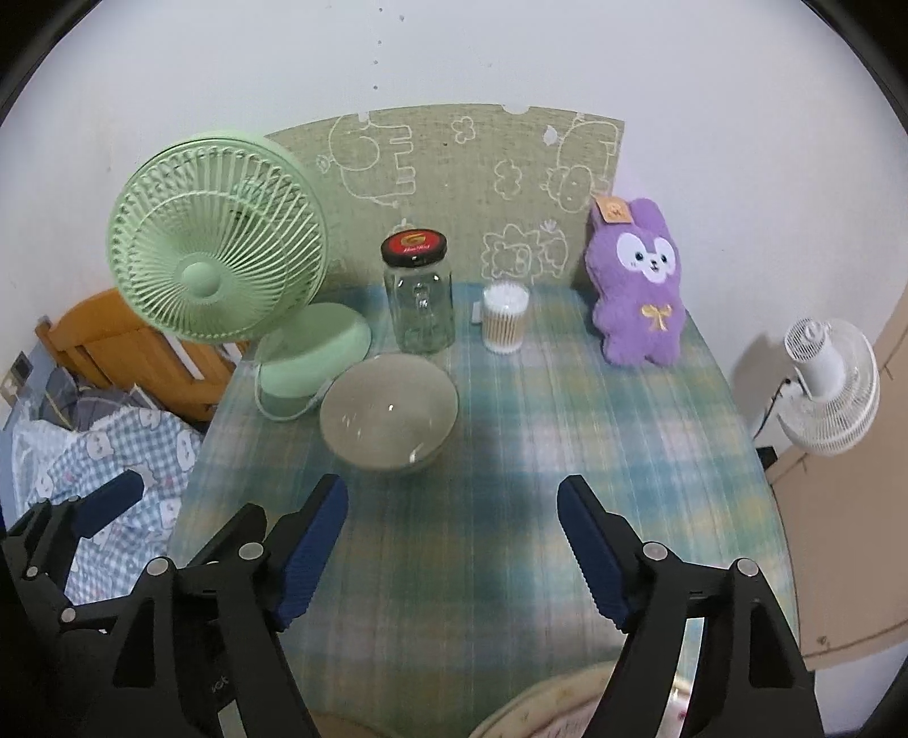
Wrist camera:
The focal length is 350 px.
If the purple plush at pixel (638, 283) started tipping sideways toward the red-black lid at pixel (414, 250), which side of the purple plush at pixel (638, 283), right or left as the camera sees it, would need a brace?
left
Does the left half of the photo contain more or less of the purple plush at pixel (638, 283) than the right half?
less
In a camera frame with z pointing forward, is the z-offset from the purple plush at pixel (638, 283) to the green desk fan at pixel (219, 244) negative or positive?
negative
First claim: the red-black lid at pixel (414, 250) is closer to the camera than the green desk fan at pixel (219, 244). Second claim: the green desk fan at pixel (219, 244) is closer to the camera than the red-black lid at pixel (414, 250). Which should be rejected, the second claim or the first claim?
the first claim
A person stands across from the camera looking straight at it. To that person, is the red-black lid at pixel (414, 250) on the right or left side of the green desk fan at pixel (219, 244)?
left
